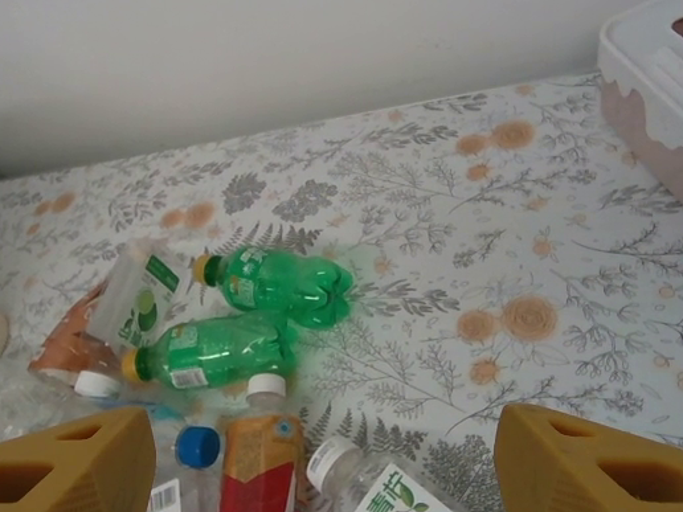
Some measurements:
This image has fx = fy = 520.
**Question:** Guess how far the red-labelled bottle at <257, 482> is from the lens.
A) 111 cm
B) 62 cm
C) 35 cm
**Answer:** C

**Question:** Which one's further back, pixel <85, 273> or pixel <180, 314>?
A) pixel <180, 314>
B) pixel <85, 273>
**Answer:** B

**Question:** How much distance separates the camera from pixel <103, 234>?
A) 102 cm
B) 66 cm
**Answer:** B

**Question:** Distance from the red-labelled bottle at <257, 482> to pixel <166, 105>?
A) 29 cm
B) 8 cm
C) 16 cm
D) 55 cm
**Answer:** D

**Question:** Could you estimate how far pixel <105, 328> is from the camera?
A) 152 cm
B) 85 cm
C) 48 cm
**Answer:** C

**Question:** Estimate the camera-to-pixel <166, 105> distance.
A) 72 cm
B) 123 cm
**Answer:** A

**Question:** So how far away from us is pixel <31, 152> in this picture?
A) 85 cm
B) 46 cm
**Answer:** A

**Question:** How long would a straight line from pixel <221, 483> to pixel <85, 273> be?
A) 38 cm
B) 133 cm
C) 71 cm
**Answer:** A

